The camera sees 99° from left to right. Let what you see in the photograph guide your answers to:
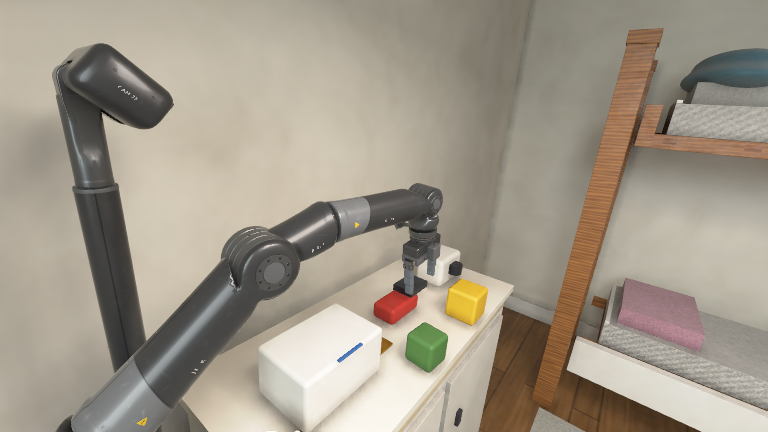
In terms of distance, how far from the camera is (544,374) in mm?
1842

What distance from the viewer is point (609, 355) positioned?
5.529 feet

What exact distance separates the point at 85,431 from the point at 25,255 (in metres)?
0.40

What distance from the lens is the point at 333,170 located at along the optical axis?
118.0cm

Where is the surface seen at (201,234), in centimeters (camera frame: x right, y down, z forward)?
(-47.3, 4.8, 85.8)

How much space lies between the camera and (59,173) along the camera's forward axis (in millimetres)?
617

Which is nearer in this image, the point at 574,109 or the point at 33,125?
the point at 33,125

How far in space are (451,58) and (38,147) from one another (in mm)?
1558

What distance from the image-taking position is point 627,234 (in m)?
2.22

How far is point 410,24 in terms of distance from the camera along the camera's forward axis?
4.337ft

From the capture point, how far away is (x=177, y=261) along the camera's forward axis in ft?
2.71

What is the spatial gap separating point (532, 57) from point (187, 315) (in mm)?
2631

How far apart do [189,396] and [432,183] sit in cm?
138.4

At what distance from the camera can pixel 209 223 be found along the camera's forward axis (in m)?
0.87

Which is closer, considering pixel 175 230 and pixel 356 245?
pixel 175 230

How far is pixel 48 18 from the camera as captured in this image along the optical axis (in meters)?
0.56

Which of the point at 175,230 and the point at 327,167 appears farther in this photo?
the point at 327,167

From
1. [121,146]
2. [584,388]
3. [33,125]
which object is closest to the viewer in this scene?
[33,125]

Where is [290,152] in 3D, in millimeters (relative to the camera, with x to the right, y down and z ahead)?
(-287, -195, 1016)

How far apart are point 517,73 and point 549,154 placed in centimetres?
63.9

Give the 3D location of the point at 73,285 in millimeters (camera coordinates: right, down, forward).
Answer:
(-633, 142, 674)

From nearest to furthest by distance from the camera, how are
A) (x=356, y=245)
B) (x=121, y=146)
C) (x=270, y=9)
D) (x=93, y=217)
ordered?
(x=93, y=217) → (x=121, y=146) → (x=270, y=9) → (x=356, y=245)

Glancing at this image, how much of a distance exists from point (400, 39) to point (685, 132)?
1.27 meters
